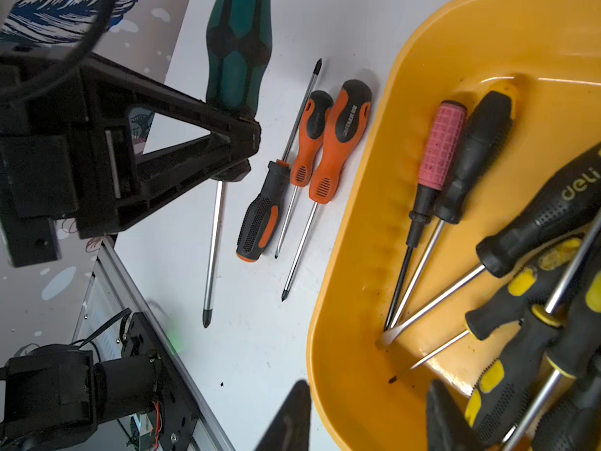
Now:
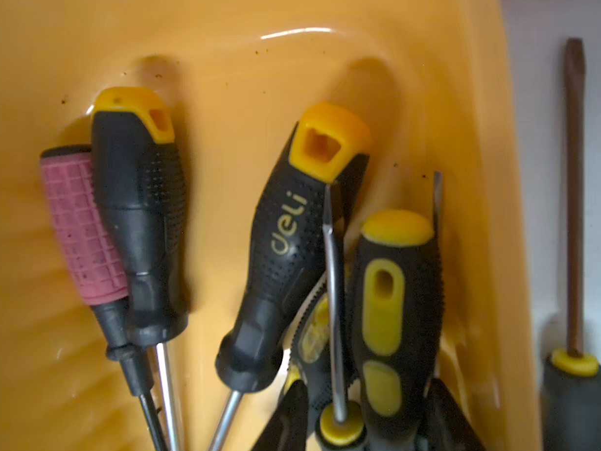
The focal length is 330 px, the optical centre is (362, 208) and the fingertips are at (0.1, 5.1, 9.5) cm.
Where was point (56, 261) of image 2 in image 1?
[416, 155]
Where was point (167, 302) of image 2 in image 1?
[460, 202]
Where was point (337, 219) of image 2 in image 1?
out of view
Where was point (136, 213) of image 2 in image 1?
[482, 146]
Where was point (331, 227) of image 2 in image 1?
out of view
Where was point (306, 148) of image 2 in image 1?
out of view
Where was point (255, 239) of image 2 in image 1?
[548, 186]
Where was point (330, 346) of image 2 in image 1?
[569, 264]
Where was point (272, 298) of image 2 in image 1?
[539, 224]
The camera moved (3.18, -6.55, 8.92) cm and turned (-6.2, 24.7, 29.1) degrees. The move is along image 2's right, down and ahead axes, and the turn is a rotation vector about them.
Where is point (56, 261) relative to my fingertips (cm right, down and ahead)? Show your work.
In image 1: (416, 155)
Lens distortion: small
With the camera's turn undone = (416, 155) rotated by (6.2, -24.7, -29.1) degrees = (232, 132)
Shift in x = 232 - 56 = 176 px
Pixels from centre = 232 - 362 = -130 px
Depth = (focal length * move right - pixels from centre * move ahead) / shift = (330 * 3.18 - (-130) * 8.92) / 176 = (1049.4 - (-1159.6)) / 176 = 2209 / 176 = 12.6 cm
Right of the camera ≈ -11.8 cm
Down from the camera ≈ 1.9 cm
Offset = (right, down, depth) - fingertips = (-11.8, 1.9, 12.6) - (0.1, 5.1, 9.5) = (-11.9, -3.2, 3.1) cm
Between the fingers? no
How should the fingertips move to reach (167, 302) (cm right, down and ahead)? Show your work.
In image 1: (460, 202)
Lens distortion: small
With the camera's turn undone = (460, 202) rotated by (6.2, -24.7, -29.1) degrees = (297, 157)
Shift in y = 157 - 302 = -145 px
Pixels from centre = 157 - 208 = -51 px
Depth = (focal length * move down - pixels from centre * move ahead) / shift = (330 * (-6.55) - (-51) * 8.92) / (-145) = (-2161.5 - (-454.92)) / (-145) = -1706.58 / (-145) = 11.8 cm
Right of the camera ≈ -7.1 cm
Down from the camera ≈ 3.1 cm
Offset = (right, down, depth) - fingertips = (-7.1, 3.1, 11.8) - (0.1, 5.1, 9.5) = (-7.2, -2.0, 2.3) cm
Between the fingers? no
